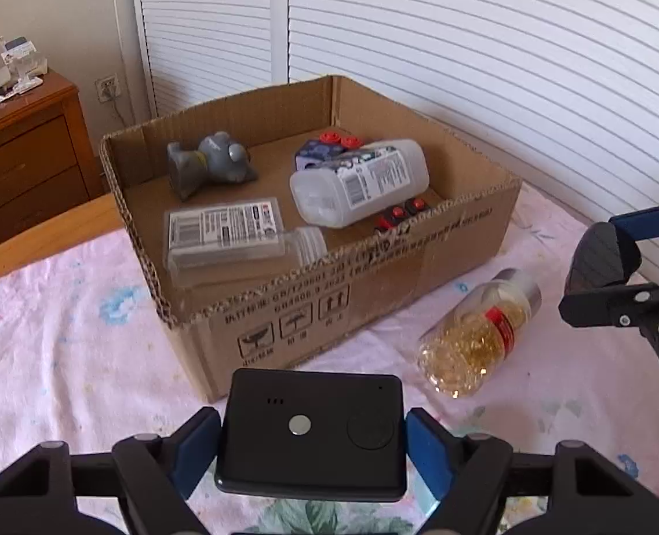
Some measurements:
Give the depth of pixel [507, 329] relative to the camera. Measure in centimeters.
23.5
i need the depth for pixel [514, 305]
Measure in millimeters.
248
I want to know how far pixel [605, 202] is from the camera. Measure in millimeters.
470
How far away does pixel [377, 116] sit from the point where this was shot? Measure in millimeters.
400
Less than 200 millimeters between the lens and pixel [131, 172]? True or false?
False.
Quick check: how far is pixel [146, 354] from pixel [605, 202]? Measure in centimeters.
53.8
